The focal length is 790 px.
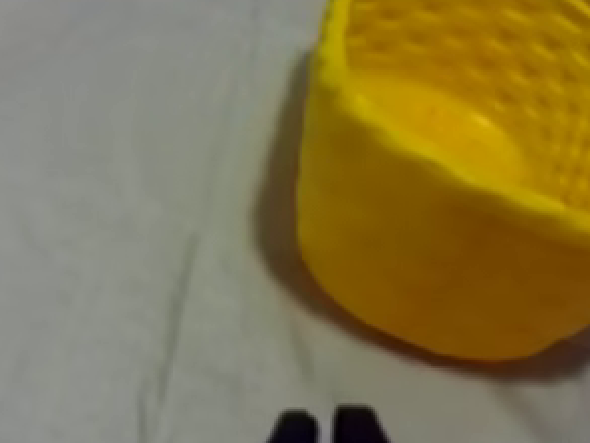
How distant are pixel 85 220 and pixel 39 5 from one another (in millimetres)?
167

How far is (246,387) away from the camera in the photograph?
31.1 cm

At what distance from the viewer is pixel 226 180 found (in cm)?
38.4

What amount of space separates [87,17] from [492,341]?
0.291 metres

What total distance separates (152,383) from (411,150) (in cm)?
13.4

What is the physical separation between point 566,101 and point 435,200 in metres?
0.226

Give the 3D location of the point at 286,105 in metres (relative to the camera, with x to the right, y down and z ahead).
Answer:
(-0.005, -0.065, 0.437)

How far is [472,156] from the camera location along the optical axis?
0.465 m

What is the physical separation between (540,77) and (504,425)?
0.230 m

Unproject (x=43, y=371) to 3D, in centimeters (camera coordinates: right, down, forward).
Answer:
(-9.8, 5.7, 28.7)

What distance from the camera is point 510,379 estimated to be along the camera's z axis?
0.354 meters

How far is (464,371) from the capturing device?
0.350 meters

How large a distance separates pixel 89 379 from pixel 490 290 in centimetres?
16.1

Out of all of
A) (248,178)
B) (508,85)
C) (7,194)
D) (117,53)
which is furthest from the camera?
(508,85)

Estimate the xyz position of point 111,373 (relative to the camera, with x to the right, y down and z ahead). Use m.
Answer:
(-0.072, 0.059, 0.295)

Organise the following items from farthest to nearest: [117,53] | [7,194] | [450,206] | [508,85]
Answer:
[508,85]
[117,53]
[7,194]
[450,206]

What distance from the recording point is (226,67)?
0.443 m

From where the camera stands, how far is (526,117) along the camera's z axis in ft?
1.558

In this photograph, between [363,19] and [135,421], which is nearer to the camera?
[135,421]

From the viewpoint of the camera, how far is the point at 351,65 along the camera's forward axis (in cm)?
46.4

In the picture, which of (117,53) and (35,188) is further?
(117,53)

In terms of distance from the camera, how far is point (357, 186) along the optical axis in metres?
0.291

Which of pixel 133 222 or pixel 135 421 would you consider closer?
pixel 135 421
